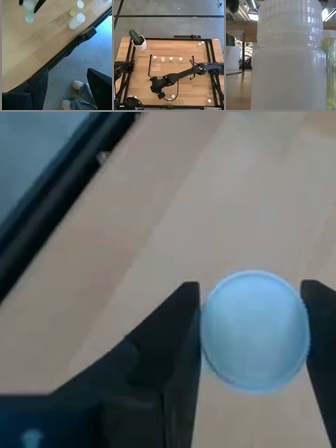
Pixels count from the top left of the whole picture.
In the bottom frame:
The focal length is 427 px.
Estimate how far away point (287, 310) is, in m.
0.097
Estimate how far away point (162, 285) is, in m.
0.231
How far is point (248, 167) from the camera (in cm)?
26.3
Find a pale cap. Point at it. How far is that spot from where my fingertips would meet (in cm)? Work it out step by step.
Where the fingertips would meet: at (256, 303), depth ≈ 10.9 cm
Pale cap: at (254, 331), depth ≈ 9.5 cm
Ahead = object depth - fingertip depth = 9.5 - 10.9 = -1.4 cm
Right of the fingertips ≈ -0.2 cm
Down from the fingertips ≈ 0.4 cm
Total distance = √(ahead² + right² + down²) = √((-1.4)² + (-0.2)² + 0.4²) = 1.5 cm
